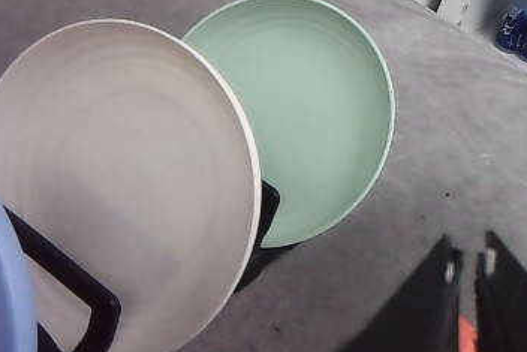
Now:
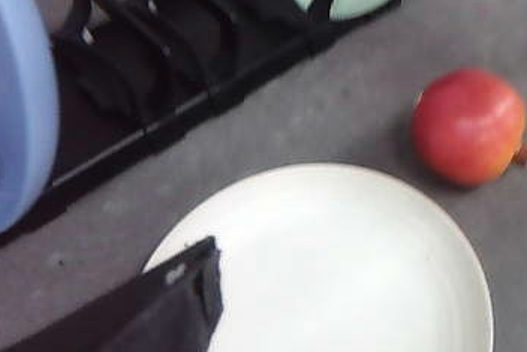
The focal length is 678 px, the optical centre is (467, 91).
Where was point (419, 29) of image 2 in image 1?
[342, 253]
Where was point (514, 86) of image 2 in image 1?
hidden
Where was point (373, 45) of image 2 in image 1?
[298, 274]
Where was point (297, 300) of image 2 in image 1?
out of view
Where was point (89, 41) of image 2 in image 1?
out of view
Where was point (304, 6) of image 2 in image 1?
hidden
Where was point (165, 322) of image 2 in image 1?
on the gripper
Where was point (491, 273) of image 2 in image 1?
out of view
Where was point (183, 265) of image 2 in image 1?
on the gripper
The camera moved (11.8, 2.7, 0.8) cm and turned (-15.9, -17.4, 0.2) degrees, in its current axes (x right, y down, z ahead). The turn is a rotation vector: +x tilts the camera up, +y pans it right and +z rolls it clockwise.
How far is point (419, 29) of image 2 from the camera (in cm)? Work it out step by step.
In image 1: (342, 253)
Lens distortion: small
Without the rotation = (342, 253) rotated by (15.9, 17.4, -0.2) degrees = (552, 60)
Parallax in x = 552 − 419 = 133 px
Pixels from centre = 552 − 467 = 85 px
Depth = (focal length × move right − pixels from centre × move ahead) / parallax = (678 × 11.8 − 85 × 0.8) / 133 = (8000.4 − 68) / 133 = 7932.4 / 133 = 59.6 cm
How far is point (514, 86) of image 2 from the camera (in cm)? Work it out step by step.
In image 1: hidden, so can't triangulate
Estimated depth ≈ 57.5 cm
